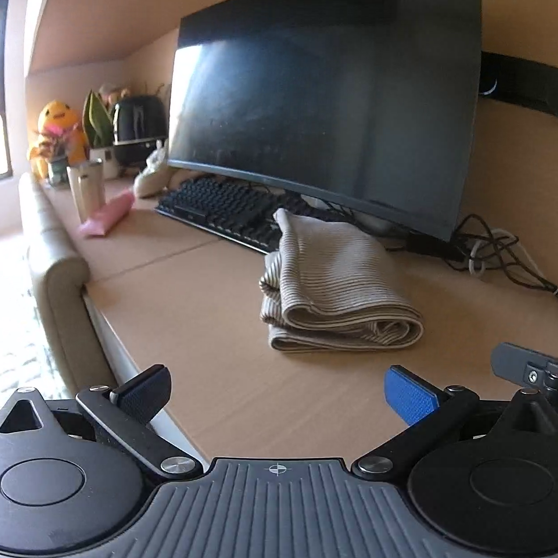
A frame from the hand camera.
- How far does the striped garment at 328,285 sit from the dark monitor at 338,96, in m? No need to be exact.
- ~0.32 m
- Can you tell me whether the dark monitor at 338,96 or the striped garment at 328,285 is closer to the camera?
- Pretty sure it's the striped garment.
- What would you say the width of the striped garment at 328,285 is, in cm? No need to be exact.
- Roughly 15 cm.
